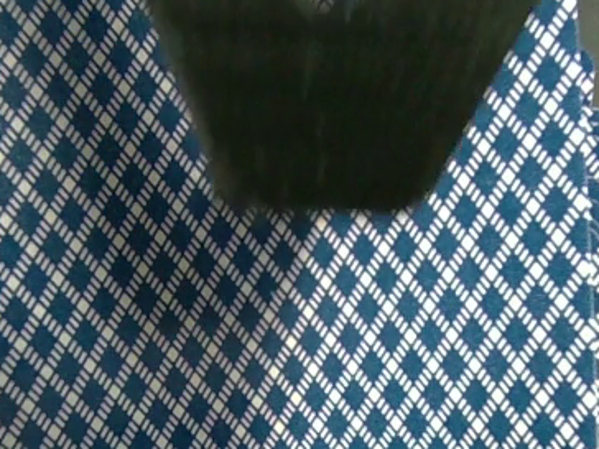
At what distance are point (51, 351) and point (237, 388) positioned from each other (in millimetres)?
20

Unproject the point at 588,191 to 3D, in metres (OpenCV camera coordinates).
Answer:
(0.030, -0.003, 0.068)

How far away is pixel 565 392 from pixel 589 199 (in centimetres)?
2.0

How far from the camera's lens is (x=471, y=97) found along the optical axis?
4.6 cm

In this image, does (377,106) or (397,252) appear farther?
(397,252)

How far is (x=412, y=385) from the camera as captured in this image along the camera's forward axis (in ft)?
0.224

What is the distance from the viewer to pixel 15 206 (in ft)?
0.219

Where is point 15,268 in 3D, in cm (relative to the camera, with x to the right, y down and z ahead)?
(-3.0, 0.5, 6.7)

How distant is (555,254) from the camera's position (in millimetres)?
67

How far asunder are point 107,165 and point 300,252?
2.2 cm

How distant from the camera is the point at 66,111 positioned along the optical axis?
0.218 feet

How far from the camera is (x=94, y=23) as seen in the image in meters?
0.066

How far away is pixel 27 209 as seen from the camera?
0.067 meters

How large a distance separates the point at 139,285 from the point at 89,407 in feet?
0.048

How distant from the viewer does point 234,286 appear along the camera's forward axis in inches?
2.67

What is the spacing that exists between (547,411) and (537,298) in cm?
1.2

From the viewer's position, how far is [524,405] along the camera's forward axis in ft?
0.222

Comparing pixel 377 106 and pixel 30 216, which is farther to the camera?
pixel 30 216

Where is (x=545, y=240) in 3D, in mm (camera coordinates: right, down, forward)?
(26, 2, 67)

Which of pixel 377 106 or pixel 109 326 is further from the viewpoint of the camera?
pixel 109 326
